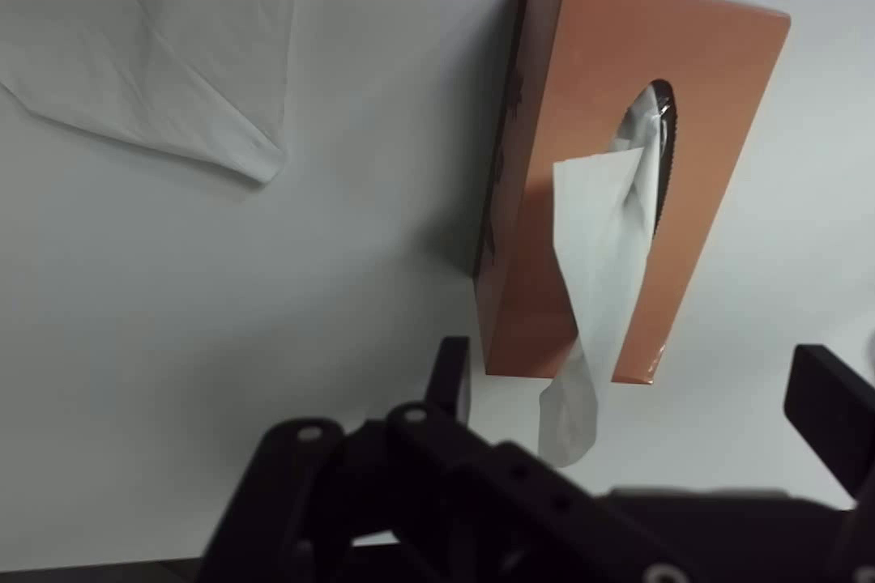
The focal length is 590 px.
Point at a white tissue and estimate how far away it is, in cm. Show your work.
Position in the image: (155, 71)
Edge pixels: (10, 91), (283, 91)
Size in pixels = 283 - 10 = 273 px
True size ≈ 16.2 cm
Distance = focal length · true size / size in pixels = 590 · 16.2 / 273 = 35.0 cm
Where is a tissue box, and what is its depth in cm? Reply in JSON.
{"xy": [595, 47], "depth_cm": 28.8}
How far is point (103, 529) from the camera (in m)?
0.57
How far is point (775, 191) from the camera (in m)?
0.48
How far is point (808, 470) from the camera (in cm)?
68.3
